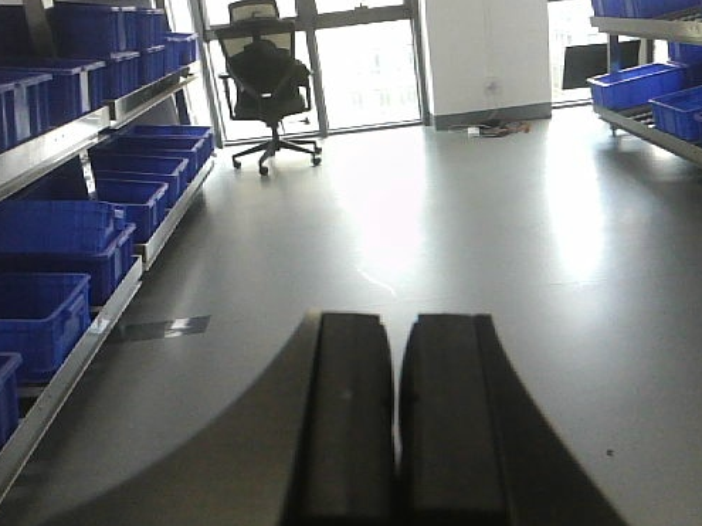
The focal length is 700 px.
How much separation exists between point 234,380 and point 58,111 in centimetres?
90.1

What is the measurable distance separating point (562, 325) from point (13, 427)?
1.471 metres

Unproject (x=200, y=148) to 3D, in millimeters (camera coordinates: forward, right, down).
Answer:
(3570, -765, -588)

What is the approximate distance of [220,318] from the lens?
2450 mm

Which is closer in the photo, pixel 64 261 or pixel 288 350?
pixel 288 350

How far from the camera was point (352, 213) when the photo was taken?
11.206 feet

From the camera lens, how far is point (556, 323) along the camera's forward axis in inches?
84.07

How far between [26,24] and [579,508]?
260.1cm

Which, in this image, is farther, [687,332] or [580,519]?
[687,332]

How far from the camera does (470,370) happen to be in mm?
94

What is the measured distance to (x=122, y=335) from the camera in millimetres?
2428

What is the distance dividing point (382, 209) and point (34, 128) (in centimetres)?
192.3

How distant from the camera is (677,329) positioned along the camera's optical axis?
2015mm

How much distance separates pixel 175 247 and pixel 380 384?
10.702 ft

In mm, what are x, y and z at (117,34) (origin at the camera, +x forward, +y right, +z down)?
(2424, -813, -796)

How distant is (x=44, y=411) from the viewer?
160.9 centimetres

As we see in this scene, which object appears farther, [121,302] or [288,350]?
[121,302]

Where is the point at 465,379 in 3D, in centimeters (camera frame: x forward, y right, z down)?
(9.3, 1.5, 1.5)

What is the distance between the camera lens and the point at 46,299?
1.903 metres

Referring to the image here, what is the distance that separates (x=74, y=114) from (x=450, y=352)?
2.104m

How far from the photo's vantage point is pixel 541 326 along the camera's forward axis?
2128 millimetres

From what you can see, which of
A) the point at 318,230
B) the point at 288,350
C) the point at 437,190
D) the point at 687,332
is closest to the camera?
the point at 288,350

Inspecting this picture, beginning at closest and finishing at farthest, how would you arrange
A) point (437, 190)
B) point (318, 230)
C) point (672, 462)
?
point (672, 462) < point (318, 230) < point (437, 190)
